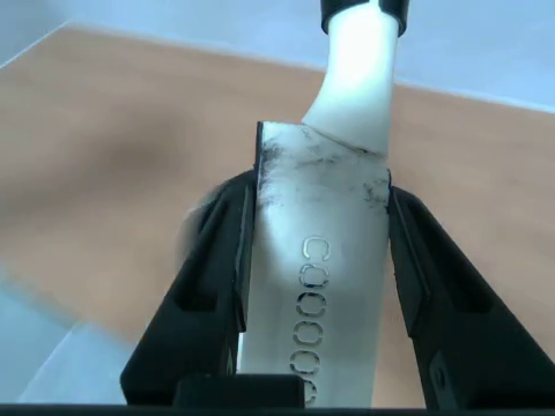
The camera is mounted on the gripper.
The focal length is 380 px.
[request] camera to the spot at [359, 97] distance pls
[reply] Somewhere near 12.9 cm.
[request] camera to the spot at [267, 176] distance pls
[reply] Somewhere near 12.6 cm.
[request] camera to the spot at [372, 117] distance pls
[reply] Somewhere near 12.9 cm.
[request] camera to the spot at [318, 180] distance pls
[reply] Somewhere near 12.5 cm.
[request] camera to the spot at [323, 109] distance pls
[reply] Somewhere near 13.0 cm.
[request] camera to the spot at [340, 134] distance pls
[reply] Somewhere near 12.8 cm.
